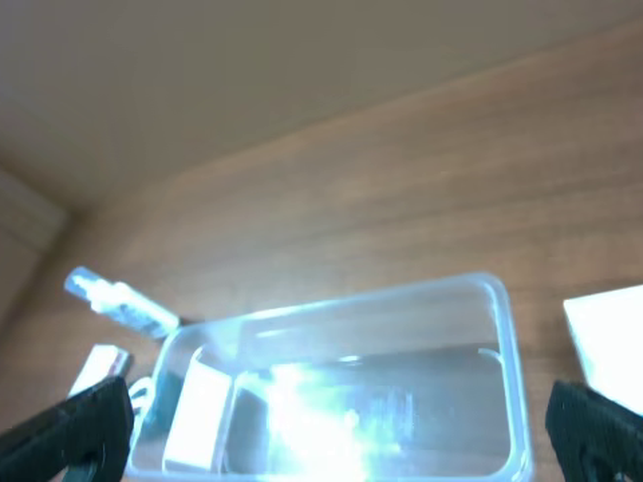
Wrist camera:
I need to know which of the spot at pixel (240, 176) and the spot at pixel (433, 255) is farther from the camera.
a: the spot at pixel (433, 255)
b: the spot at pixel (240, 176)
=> b: the spot at pixel (240, 176)
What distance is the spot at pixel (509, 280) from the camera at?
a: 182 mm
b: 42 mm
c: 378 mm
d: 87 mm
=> c: 378 mm
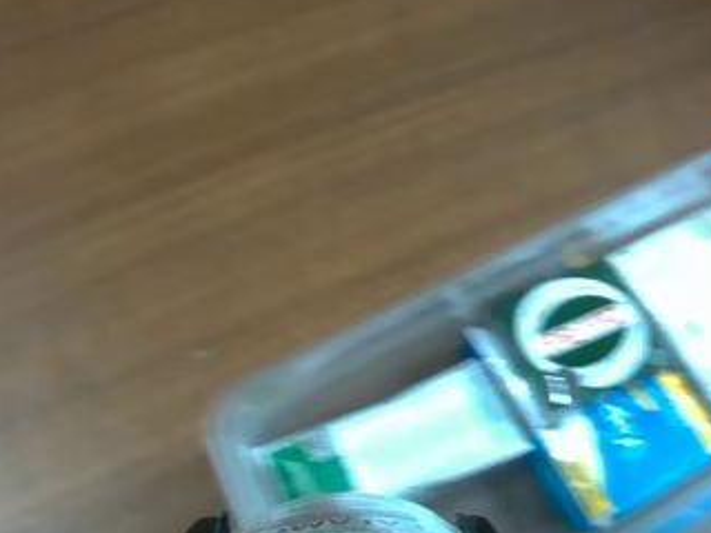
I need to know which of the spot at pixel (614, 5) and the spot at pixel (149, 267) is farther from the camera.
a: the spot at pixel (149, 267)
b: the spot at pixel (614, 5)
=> b: the spot at pixel (614, 5)
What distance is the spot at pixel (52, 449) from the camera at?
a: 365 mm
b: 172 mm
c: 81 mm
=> a: 365 mm
